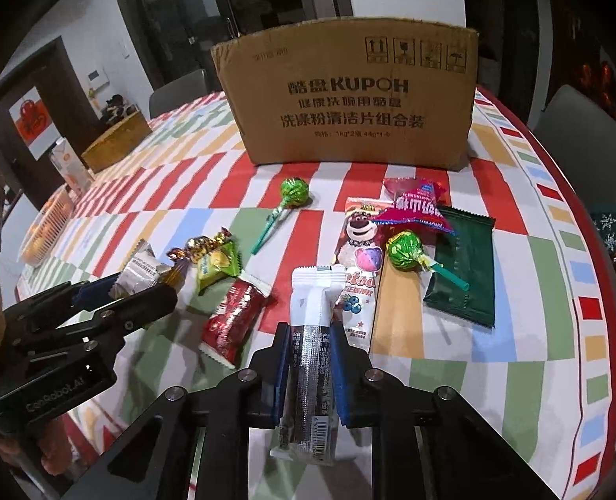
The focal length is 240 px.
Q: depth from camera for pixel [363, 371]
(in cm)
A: 7.6 centimeters.
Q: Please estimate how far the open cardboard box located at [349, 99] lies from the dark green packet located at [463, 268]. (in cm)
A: 16.4 centimeters.
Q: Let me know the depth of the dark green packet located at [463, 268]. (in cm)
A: 14.0 centimeters.
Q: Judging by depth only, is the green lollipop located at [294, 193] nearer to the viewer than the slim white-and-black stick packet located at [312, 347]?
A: No.
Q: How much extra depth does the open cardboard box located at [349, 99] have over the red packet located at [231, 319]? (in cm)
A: 3.9 centimeters.
